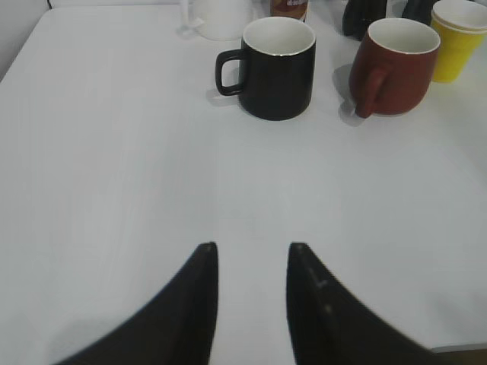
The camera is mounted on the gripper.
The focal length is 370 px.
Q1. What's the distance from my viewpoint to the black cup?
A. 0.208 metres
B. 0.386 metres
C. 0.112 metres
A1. B.

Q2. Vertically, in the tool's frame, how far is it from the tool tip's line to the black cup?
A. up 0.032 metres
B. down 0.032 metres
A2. A.

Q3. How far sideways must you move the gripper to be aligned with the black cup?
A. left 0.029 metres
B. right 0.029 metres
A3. B.

